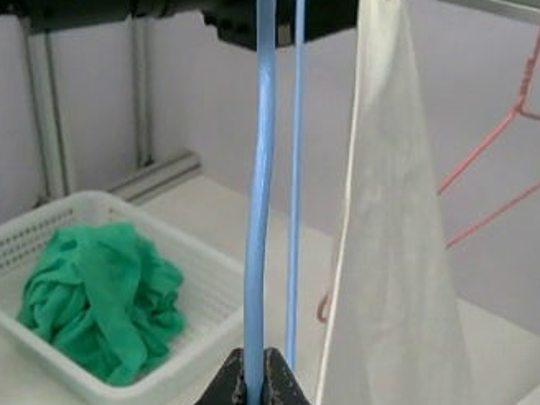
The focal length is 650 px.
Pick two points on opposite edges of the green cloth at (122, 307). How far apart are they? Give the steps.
Physical size ~ 19.4 cm
Opposite edges: (45, 252), (170, 341)
Size in the image = sqrt((170 - 45)**2 + (341 - 252)**2) = 153 px
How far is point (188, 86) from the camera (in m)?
1.135
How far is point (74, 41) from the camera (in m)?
1.038
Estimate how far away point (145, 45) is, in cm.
114.0
